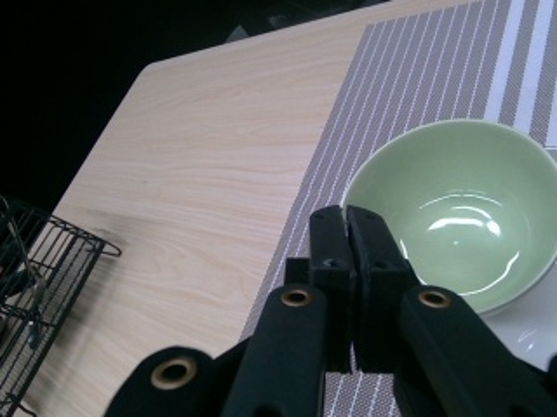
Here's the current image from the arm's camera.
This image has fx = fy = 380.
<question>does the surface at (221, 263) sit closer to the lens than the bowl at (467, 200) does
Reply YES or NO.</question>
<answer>NO</answer>
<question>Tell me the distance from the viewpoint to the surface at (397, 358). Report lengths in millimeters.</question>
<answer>approx. 76 millimeters</answer>
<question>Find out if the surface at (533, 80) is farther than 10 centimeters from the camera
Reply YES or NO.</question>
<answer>YES</answer>
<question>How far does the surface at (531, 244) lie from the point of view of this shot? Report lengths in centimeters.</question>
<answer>approx. 20.4 centimeters</answer>
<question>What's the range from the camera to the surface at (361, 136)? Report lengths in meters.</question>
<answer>approx. 0.353 meters</answer>
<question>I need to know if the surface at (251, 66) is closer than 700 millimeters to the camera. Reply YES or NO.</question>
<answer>YES</answer>
